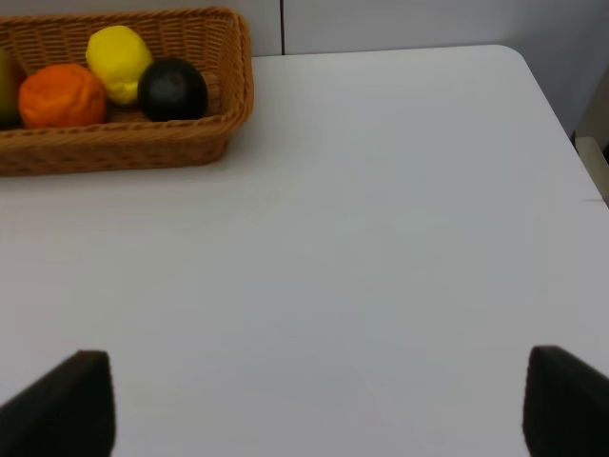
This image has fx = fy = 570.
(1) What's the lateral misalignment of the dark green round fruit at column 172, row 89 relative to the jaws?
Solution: 11.9 centimetres left, roughly.
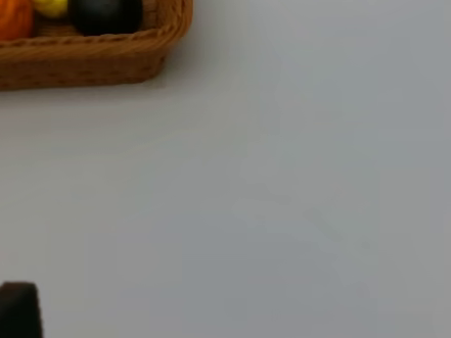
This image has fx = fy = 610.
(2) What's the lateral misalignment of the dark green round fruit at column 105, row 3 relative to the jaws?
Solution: 11.9 centimetres left, roughly.
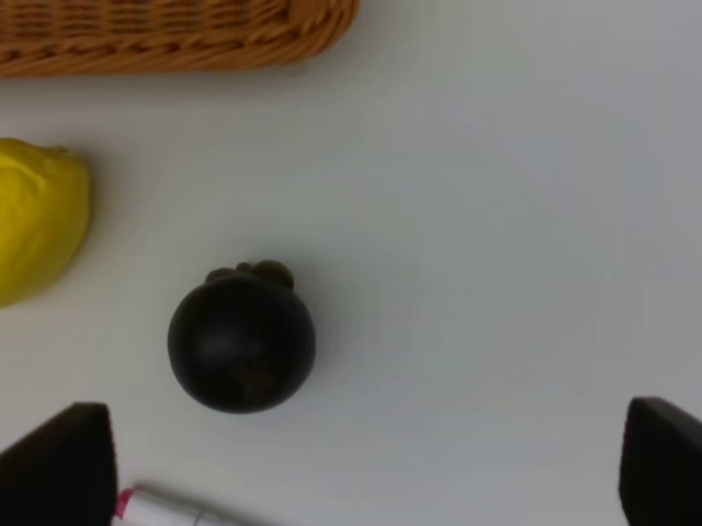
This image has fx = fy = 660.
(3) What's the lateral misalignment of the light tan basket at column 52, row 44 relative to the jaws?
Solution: 12.8 centimetres left, roughly.
